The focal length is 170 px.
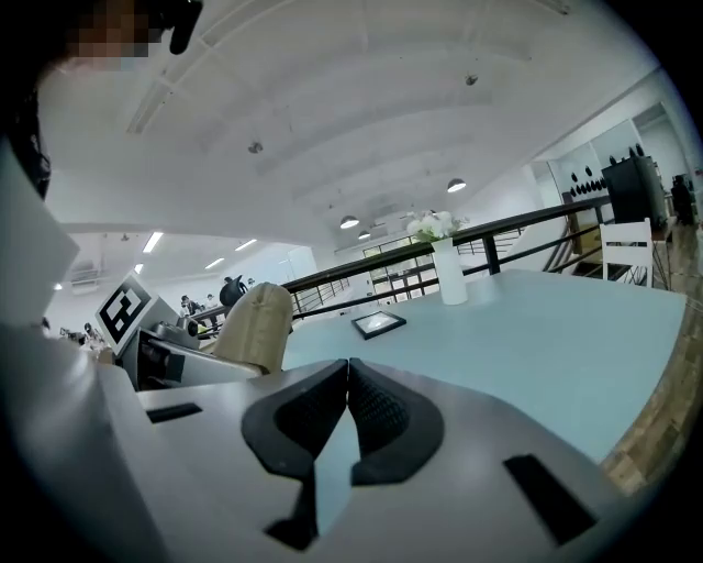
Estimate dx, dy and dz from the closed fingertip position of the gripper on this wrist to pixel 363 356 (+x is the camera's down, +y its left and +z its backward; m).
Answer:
(0.155, -0.035, -0.305)

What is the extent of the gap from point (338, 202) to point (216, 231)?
3.415m

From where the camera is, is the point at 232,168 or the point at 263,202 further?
the point at 263,202

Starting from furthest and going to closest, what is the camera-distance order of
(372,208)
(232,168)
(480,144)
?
(372,208)
(480,144)
(232,168)

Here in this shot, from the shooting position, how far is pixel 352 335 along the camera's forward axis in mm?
566

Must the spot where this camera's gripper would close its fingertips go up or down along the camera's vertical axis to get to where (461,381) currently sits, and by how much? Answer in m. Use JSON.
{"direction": "down", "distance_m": 0.120}

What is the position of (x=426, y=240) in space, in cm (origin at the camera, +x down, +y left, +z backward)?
(-13.5, -26.8, -55.9)

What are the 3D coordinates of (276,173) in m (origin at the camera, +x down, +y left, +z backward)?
(-2.246, 1.630, -3.037)

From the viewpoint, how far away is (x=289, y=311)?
147 millimetres

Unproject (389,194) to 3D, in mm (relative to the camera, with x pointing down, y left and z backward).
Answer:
(-2555, -1135, -4688)

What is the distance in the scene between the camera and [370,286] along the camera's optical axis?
264.11 inches

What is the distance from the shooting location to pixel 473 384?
20.3 cm

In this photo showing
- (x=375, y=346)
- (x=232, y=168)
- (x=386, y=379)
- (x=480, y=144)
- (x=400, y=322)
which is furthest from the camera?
(x=480, y=144)

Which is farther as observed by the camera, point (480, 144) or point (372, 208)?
point (372, 208)

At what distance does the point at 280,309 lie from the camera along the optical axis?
0.139 metres

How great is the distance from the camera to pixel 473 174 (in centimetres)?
361.9

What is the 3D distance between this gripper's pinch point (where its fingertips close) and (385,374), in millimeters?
34

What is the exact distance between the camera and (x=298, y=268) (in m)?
5.225

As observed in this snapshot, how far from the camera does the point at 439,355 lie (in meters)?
0.312

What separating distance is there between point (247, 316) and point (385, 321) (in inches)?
20.48

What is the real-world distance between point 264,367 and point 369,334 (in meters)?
0.432

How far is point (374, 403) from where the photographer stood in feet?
0.243

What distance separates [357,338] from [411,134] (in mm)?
4349

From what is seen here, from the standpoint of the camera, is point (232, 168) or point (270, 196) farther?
point (270, 196)

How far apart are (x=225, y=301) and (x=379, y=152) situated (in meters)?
4.225

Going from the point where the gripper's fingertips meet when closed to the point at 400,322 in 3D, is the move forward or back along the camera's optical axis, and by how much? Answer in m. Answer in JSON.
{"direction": "forward", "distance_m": 0.424}

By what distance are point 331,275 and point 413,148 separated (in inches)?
167.09
